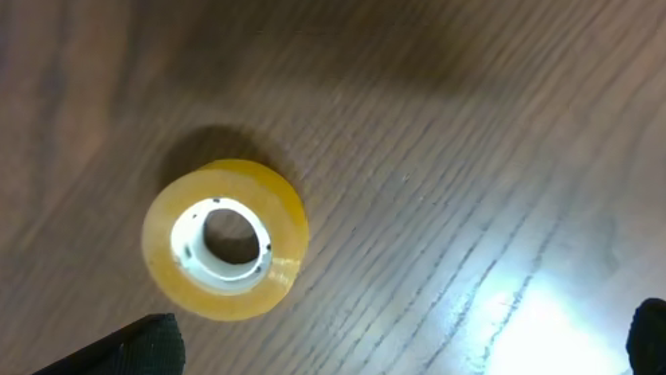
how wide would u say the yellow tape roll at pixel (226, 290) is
Just about 5.4 centimetres.
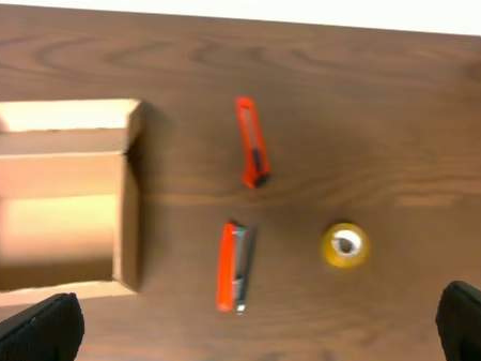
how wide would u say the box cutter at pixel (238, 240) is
Just about 3.9 centimetres.
